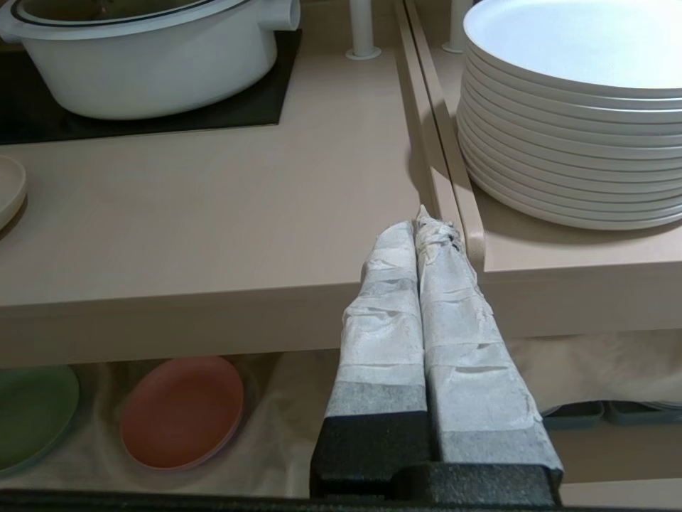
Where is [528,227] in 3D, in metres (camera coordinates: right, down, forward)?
(0.154, -0.023, 0.362)

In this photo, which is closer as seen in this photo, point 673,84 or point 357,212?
point 673,84

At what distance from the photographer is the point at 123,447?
70.8 centimetres

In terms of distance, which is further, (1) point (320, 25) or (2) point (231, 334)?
(1) point (320, 25)

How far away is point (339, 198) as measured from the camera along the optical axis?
423 mm

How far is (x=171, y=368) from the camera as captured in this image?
734 millimetres

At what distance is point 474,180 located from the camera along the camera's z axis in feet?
1.301

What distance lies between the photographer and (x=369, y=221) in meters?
0.394

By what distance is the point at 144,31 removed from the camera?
0.498 meters

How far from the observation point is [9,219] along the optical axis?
449 millimetres

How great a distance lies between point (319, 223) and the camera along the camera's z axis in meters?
0.401

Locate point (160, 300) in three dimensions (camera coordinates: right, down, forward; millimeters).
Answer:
(-138, 34, 365)

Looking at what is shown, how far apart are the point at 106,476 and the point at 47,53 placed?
56.8cm

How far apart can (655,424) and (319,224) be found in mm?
647

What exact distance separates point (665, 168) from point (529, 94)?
10.9cm

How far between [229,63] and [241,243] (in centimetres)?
28.7

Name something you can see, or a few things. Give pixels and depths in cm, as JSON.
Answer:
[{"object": "pink plate", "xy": [182, 412], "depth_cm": 74.1}, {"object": "green plate", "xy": [10, 419], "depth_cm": 77.4}]

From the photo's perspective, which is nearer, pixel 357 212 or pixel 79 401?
pixel 357 212
